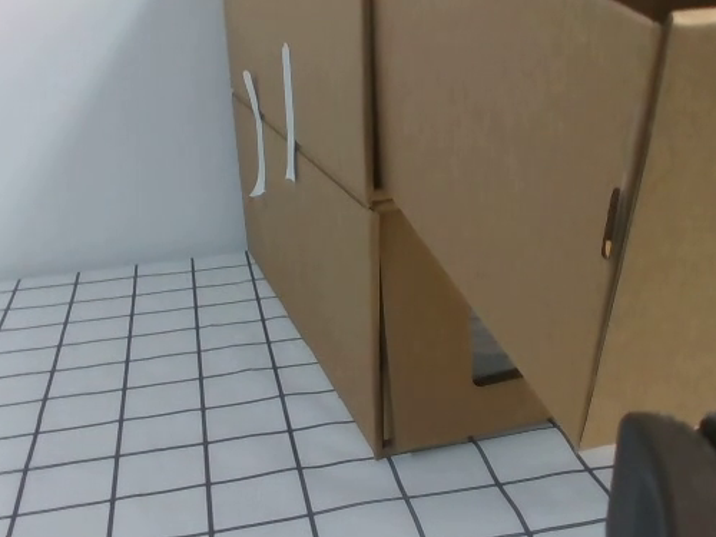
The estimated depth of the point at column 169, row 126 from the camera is 69.7 centimetres.
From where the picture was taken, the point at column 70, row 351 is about 59.4 centimetres away.
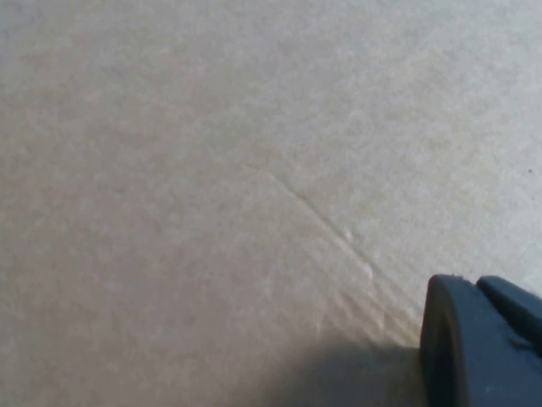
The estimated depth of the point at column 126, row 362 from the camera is 11.3 centimetres.
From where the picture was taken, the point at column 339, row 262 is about 12.9 centimetres away.
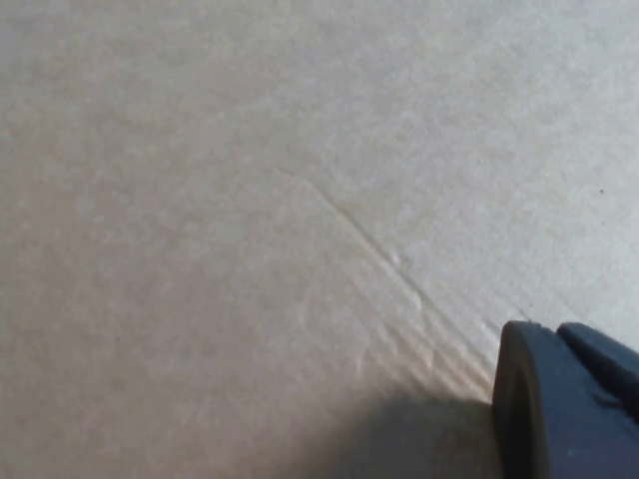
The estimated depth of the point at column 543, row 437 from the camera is 7.8 centimetres.
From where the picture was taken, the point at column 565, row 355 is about 10.3 centimetres away.
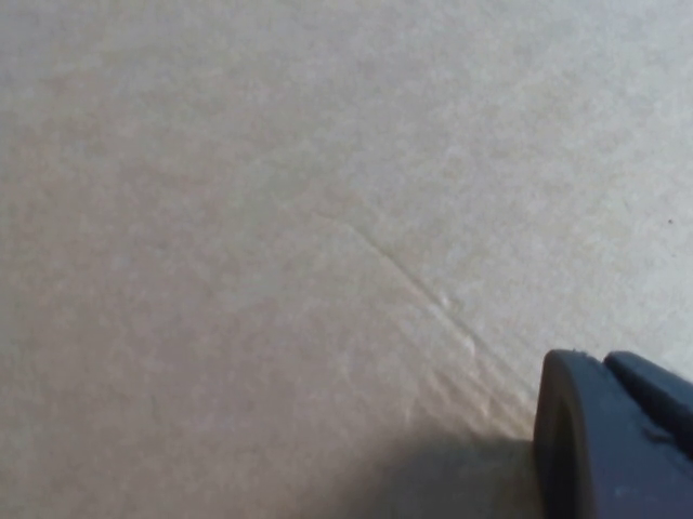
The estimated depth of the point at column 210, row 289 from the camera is 13.2 centimetres.
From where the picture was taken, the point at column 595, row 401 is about 9.8 centimetres away.
